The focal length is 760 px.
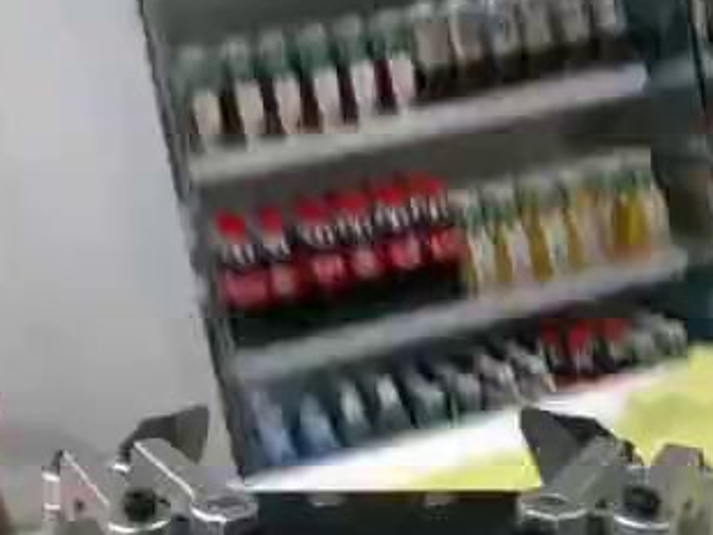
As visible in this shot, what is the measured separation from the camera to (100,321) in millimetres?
1835

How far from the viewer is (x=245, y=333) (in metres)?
1.39

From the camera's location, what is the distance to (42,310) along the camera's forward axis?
1811 mm

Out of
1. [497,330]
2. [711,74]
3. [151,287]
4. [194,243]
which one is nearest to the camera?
[194,243]

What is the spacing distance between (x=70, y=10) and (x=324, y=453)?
1.20m

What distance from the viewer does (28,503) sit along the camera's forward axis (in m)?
1.85

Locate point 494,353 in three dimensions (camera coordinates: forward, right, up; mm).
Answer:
(1596, 283, -177)

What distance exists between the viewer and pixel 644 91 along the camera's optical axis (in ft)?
4.95

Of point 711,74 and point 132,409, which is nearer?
point 711,74

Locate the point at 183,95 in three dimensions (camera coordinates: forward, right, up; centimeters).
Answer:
(134.3, -31.1, 30.9)

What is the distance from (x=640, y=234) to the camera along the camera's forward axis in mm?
1501

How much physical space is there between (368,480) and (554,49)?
1.12 metres

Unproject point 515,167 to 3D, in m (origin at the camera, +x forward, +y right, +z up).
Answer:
(1.797, 0.371, 0.236)

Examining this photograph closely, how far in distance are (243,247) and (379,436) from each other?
425 millimetres

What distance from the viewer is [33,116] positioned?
176.7 centimetres

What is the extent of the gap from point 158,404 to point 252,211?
637 mm

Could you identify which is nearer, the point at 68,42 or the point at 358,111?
the point at 358,111

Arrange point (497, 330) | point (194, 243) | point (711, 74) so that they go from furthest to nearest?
point (497, 330), point (711, 74), point (194, 243)

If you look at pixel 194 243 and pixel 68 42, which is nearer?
pixel 194 243

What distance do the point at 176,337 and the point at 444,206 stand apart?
80.5 cm

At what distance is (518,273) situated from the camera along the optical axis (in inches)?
56.94

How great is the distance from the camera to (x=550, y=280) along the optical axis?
4.794 ft

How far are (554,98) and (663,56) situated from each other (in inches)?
8.91
